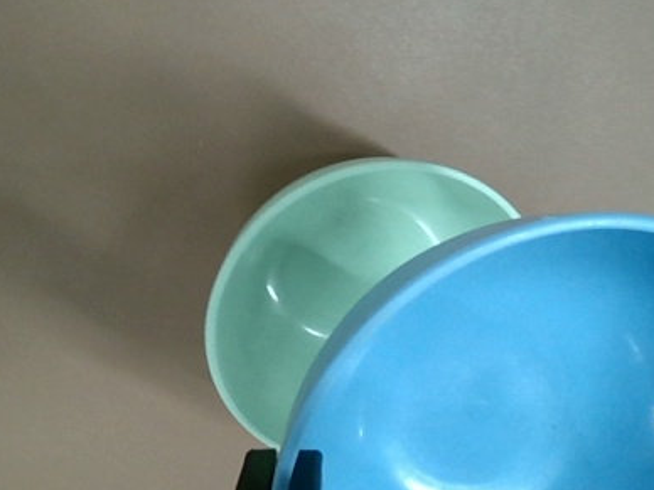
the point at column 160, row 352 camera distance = 29.8 centimetres
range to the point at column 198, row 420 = 31.7 centimetres
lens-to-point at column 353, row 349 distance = 12.7 centimetres
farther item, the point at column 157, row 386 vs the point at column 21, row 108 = the point at column 157, row 386
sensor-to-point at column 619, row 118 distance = 29.6 centimetres
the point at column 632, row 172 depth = 30.9 centimetres
